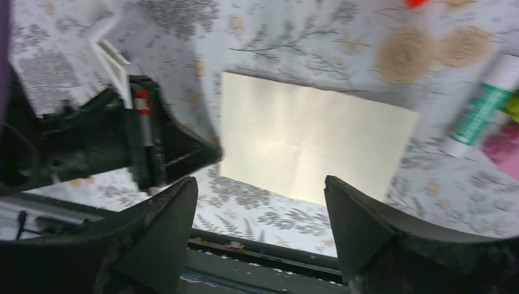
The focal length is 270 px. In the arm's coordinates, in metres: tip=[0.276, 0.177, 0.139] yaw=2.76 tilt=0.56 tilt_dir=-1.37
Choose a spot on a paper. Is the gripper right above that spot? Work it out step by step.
Paper: pixel (303, 133)
Where the gripper would land: (306, 116)
Gap right in the picture ≈ -0.001 m
Gap up in the picture ≈ -0.018 m
Picture right, in the arm's axes = (cos(yaw), sin(yaw)) = (cos(2.76), sin(2.76)) = (-0.928, 0.372)
Picture up, in the arm's axes = (-sin(yaw), cos(yaw)) = (-0.372, -0.928)
Move = gap right * picture right + gap up * picture up = -0.001 * (-0.928, 0.372) + (-0.018) * (-0.372, -0.928) = (0.008, 0.016) m
Goal = tip + move = (0.276, 0.177) + (0.008, 0.016) = (0.284, 0.193) m
Length of the move = sqrt(0.008^2 + 0.016^2) = 0.018 m
Lined up (within 0.02 m)? 0.018 < 0.02, so yes
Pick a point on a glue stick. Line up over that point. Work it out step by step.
Glue stick: pixel (500, 82)
Where the gripper would land: (306, 116)
Gap right in the picture ≈ 0.144 m
Gap up in the picture ≈ 0.044 m
Picture right, in the arm's axes = (cos(yaw), sin(yaw)) = (cos(2.76), sin(2.76)) = (-0.928, 0.372)
Picture up, in the arm's axes = (-sin(yaw), cos(yaw)) = (-0.372, -0.928)
Move = gap right * picture right + gap up * picture up = 0.144 * (-0.928, 0.372) + 0.044 * (-0.372, -0.928) = (-0.150, 0.013) m
Goal = tip + move = (0.276, 0.177) + (-0.150, 0.013) = (0.126, 0.190) m
Length of the move = sqrt((-0.150)^2 + 0.013^2) = 0.151 m
Lined up before moving (within 0.02 m)? 0.151 >= 0.02, so no
